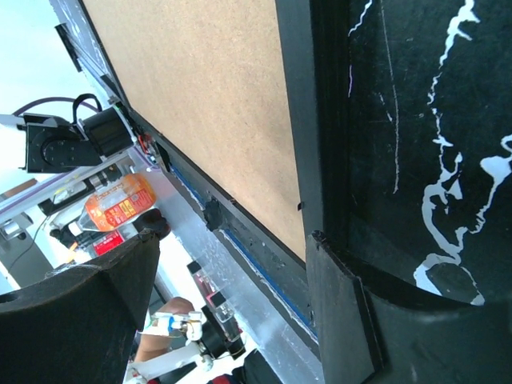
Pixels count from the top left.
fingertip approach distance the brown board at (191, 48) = 9.6 cm
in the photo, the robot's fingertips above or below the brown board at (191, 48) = below
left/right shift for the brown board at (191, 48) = 2.1 cm left
